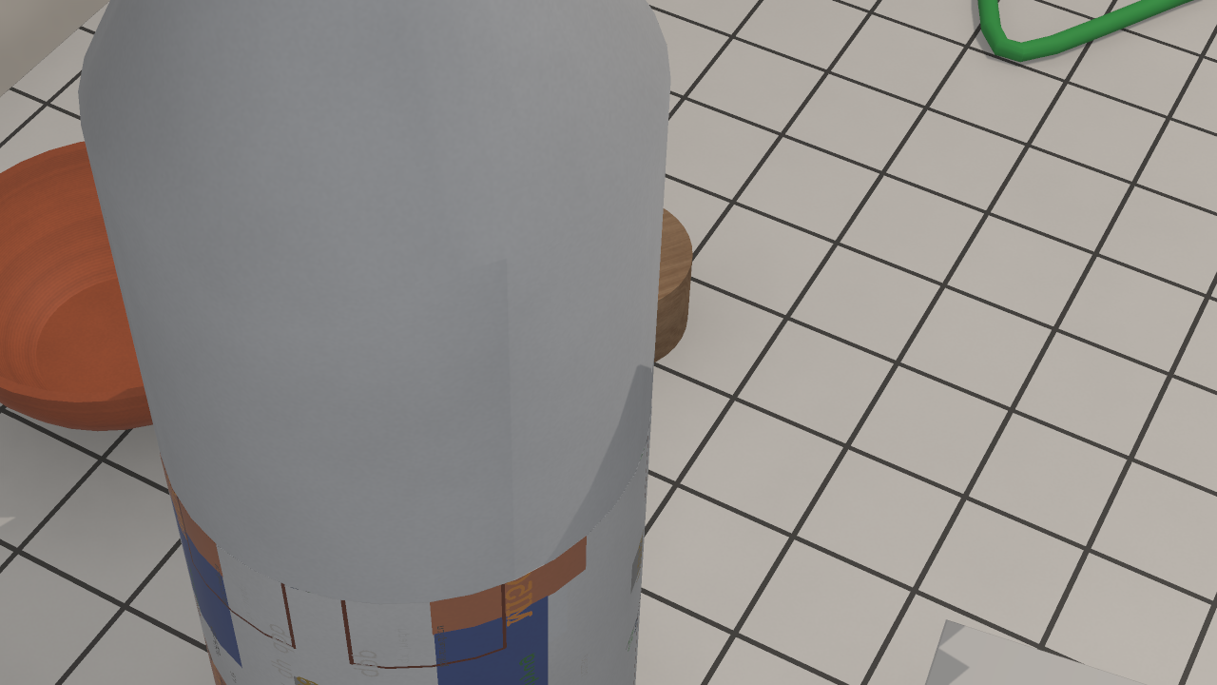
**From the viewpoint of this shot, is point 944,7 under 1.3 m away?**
yes

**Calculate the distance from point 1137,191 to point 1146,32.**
0.078 m

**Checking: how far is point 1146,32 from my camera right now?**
0.667 m

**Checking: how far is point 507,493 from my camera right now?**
0.311 m

